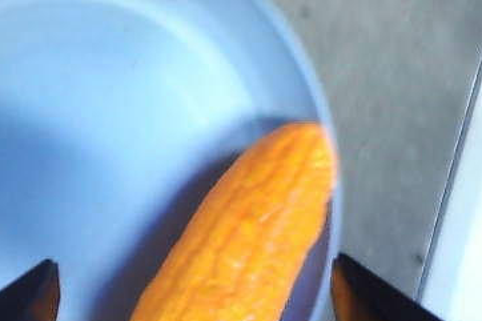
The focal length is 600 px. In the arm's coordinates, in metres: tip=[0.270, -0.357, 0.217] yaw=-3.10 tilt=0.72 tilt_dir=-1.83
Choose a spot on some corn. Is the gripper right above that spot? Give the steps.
Corn: pixel (221, 289)
Where the gripper would land: (104, 308)
Offset right in the image ≈ 0.031 m
Offset up in the image ≈ 0.004 m
Image right, in the arm's axes = (cos(yaw), sin(yaw)) = (cos(-3.10), sin(-3.10)) = (-0.999, -0.042)
Image up, in the arm's axes = (-sin(yaw), cos(yaw)) = (0.042, -0.999)
Move = offset right × image right + offset up × image up = 0.031 × (-0.999, -0.042) + 0.004 × (0.042, -0.999) = (-0.031, -0.005) m
Target = tip + move = (0.270, -0.357) + (-0.031, -0.005) = (0.239, -0.362) m
Length of the move = √((-0.031)² + (-0.005)²) = 0.031 m
Lined up (within 0.02 m)? 0.031 ≥ 0.02, so no
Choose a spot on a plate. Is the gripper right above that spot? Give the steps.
Plate: pixel (1, 141)
Where the gripper would land: (104, 308)
Offset right in the image ≈ -0.051 m
Offset up in the image ≈ 0.061 m
Image right, in the arm's axes = (cos(yaw), sin(yaw)) = (cos(-3.10), sin(-3.10)) = (-0.999, -0.042)
Image up, in the arm's axes = (-sin(yaw), cos(yaw)) = (0.042, -0.999)
Move = offset right × image right + offset up × image up = -0.051 × (-0.999, -0.042) + 0.061 × (0.042, -0.999) = (0.054, -0.059) m
Target = tip + move = (0.270, -0.357) + (0.054, -0.059) = (0.324, -0.416) m
Length of the move = √(0.054² + (-0.059)²) = 0.080 m
Lined up (within 0.02 m)? 0.080 ≥ 0.02, so no
